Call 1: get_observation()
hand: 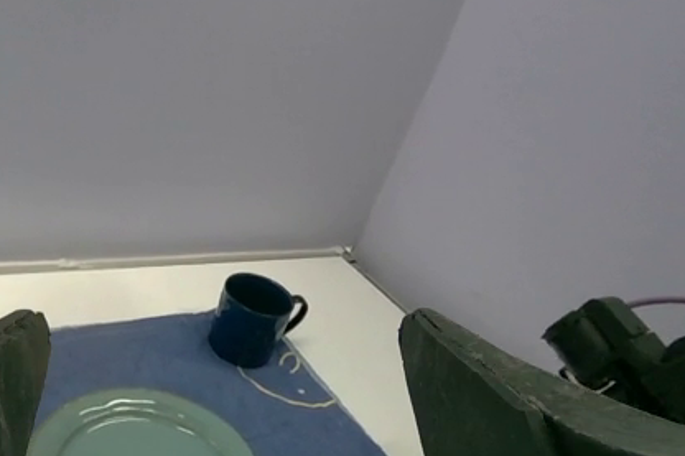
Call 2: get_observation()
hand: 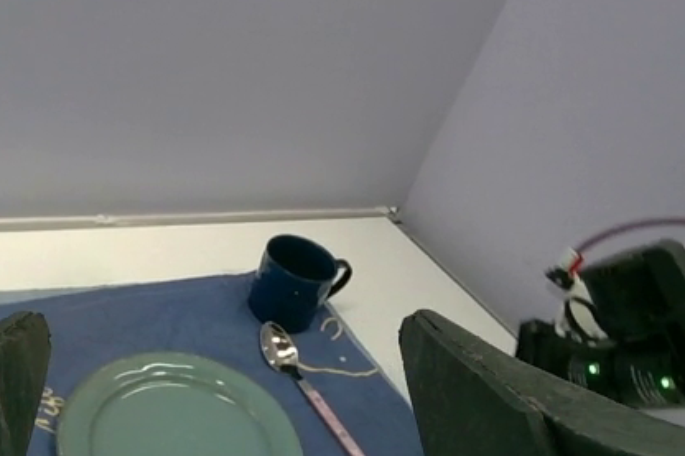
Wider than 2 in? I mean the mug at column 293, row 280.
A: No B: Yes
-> B
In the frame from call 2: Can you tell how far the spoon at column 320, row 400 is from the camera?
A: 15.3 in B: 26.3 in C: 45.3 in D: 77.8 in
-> B
